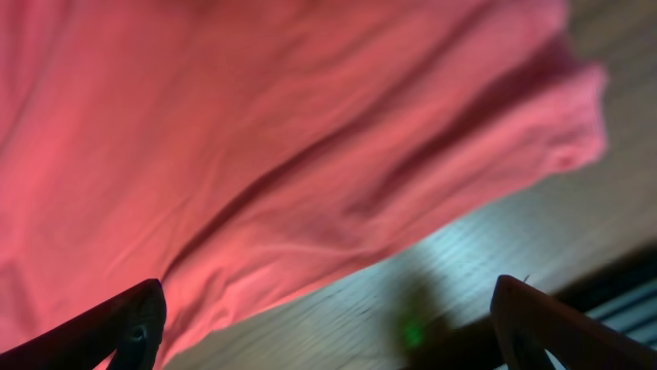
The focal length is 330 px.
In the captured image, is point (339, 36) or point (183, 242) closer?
point (339, 36)

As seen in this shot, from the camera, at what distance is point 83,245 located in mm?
256

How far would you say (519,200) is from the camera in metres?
0.225

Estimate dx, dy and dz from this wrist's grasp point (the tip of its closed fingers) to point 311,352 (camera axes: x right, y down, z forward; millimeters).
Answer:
(-12, 109, 189)

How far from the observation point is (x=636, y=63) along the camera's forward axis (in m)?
0.191

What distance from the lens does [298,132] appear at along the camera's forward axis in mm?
216

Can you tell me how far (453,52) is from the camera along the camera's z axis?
0.194m

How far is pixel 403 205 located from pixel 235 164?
0.118 m

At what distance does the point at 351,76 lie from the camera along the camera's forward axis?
0.664 feet

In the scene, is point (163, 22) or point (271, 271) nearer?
point (163, 22)

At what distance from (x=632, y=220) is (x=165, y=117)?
0.322 m

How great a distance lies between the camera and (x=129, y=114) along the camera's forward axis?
0.218 metres

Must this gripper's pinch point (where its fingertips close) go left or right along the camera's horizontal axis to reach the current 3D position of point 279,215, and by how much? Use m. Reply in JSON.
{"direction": "left", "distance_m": 0.032}

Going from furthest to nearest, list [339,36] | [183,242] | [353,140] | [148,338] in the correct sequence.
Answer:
[183,242] → [353,140] → [339,36] → [148,338]

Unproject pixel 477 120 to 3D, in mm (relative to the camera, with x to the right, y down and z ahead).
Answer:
(95, -39, 207)

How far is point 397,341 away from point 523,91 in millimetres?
209

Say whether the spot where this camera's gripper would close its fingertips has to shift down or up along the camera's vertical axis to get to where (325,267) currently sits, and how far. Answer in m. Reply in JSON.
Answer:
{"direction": "down", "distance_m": 0.028}

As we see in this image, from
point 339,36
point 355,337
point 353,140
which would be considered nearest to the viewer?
point 339,36

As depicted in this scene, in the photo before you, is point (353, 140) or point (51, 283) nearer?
point (353, 140)

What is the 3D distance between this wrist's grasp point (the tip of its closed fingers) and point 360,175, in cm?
13.8

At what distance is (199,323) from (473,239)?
225mm

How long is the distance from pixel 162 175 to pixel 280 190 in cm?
8.4

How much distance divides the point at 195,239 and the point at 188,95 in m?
0.106

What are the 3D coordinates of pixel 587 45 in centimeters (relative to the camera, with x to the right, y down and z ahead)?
(15.1, -7.9, 18.9)

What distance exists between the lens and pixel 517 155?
214 mm

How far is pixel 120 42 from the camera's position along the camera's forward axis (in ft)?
0.664

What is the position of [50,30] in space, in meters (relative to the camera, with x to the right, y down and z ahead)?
(-0.166, -0.092, 0.199)
